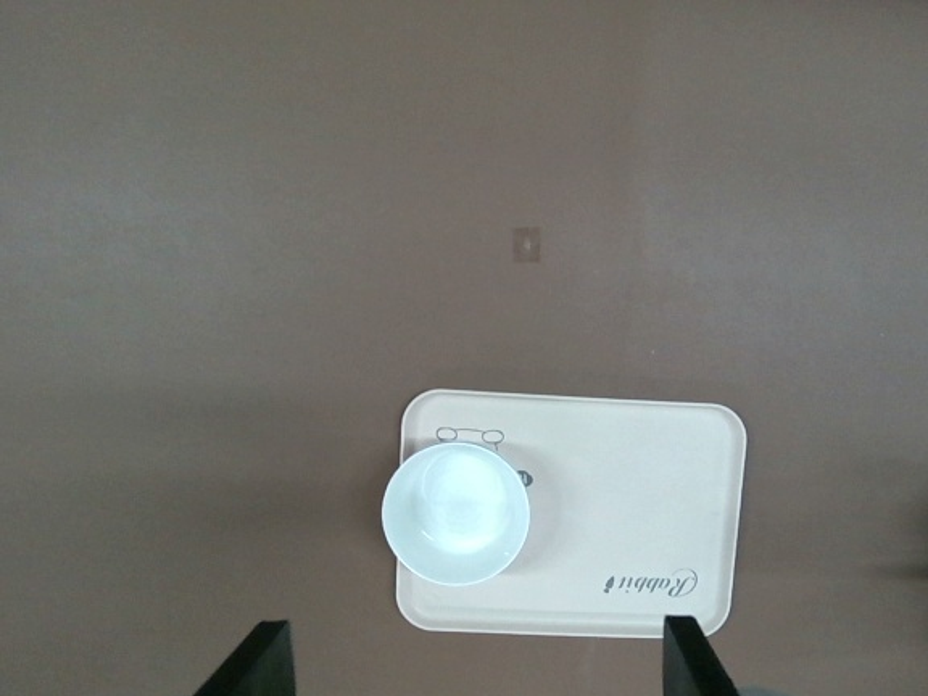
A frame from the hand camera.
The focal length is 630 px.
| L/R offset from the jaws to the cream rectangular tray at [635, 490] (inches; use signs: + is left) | -4 |
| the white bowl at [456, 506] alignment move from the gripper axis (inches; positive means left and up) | [2, -3] |
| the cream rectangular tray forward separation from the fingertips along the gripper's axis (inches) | 16 |
